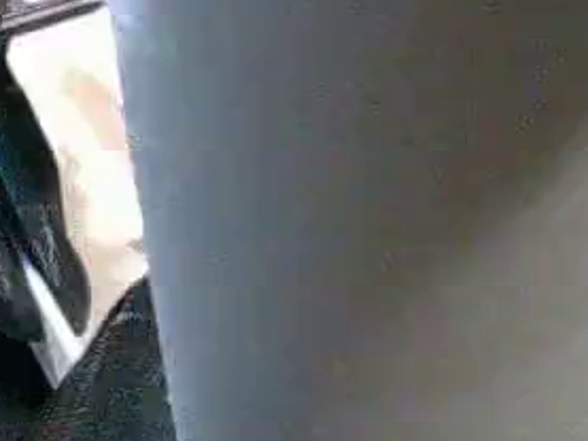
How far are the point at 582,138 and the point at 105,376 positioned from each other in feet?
0.151

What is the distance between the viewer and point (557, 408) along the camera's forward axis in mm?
55

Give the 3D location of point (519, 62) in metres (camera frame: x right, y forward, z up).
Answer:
(0.011, 0.042, 0.008)

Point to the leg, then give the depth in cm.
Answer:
(442, 132), 4.4 cm

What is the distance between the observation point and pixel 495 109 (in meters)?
0.043

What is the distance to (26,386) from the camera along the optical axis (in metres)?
0.258

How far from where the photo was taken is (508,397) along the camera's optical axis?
2.11 inches

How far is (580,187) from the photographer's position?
45 mm

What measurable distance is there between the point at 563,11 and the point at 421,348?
0.073 ft

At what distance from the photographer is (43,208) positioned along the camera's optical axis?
0.814ft

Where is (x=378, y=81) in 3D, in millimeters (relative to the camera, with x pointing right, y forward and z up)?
(4, 43, 7)

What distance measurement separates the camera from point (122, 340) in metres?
0.077

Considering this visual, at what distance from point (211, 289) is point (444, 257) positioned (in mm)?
16

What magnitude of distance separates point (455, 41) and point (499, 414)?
0.085ft

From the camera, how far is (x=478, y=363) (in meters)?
0.052
